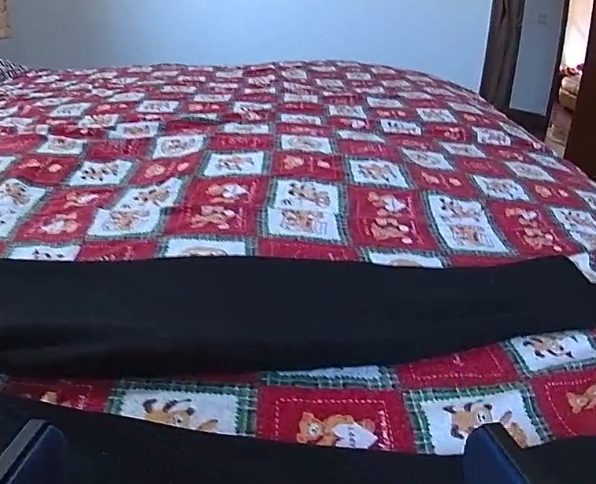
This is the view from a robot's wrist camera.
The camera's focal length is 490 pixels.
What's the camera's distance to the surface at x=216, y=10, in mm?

2190 millimetres

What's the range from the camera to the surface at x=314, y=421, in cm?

28.6 centimetres

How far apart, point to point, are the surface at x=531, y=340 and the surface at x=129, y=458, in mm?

320 millimetres

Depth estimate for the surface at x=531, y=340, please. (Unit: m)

0.368 metres

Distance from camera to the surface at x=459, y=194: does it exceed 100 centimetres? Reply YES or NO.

NO

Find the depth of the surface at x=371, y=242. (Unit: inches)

20.0 inches

